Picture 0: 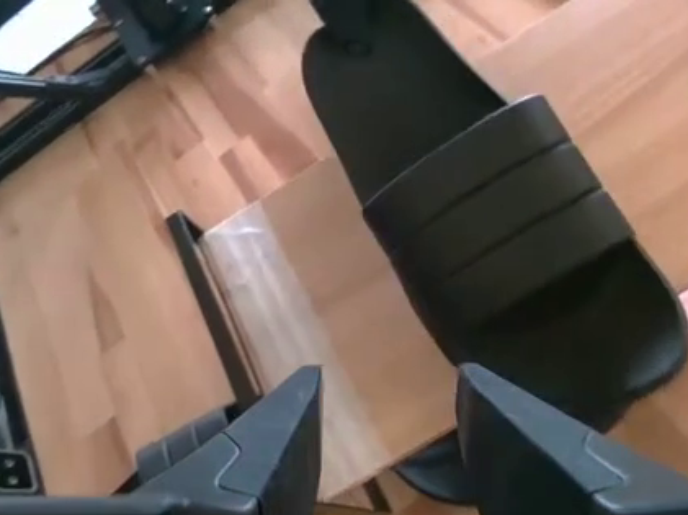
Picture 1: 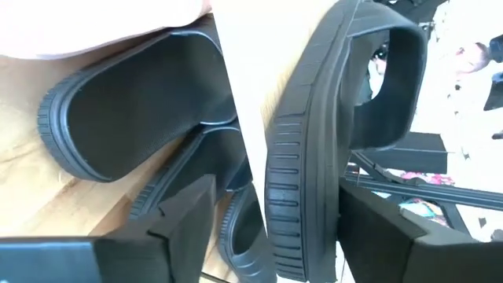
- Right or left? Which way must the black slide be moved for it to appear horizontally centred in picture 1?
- Right
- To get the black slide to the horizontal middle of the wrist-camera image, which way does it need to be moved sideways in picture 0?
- Left
